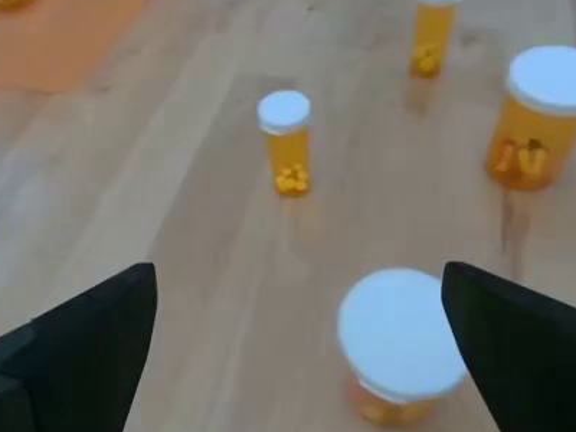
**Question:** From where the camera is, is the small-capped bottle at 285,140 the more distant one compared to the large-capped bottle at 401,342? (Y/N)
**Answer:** Y

